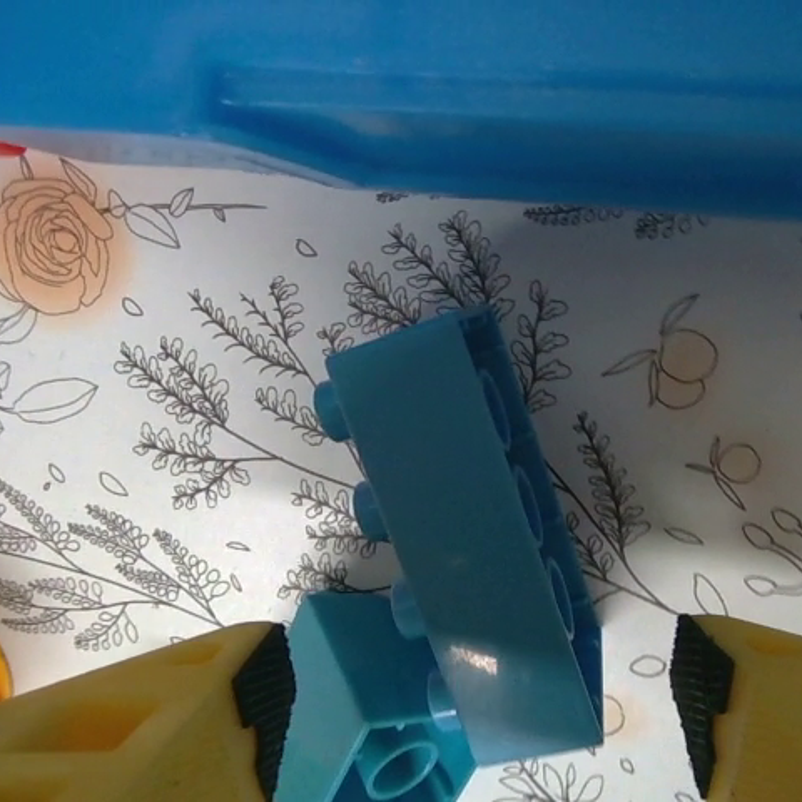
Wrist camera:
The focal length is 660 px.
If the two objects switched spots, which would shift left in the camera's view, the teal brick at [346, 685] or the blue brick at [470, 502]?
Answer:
the blue brick
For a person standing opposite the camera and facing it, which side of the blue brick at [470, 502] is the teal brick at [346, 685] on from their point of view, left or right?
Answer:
right
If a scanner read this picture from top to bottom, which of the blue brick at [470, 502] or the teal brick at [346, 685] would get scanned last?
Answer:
the teal brick
